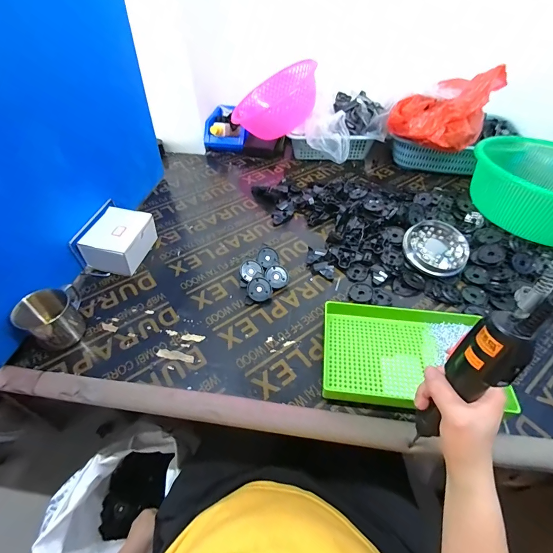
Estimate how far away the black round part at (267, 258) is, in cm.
60.0
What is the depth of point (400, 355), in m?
0.440
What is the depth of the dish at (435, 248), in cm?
60.7
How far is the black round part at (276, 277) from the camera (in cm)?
56.8
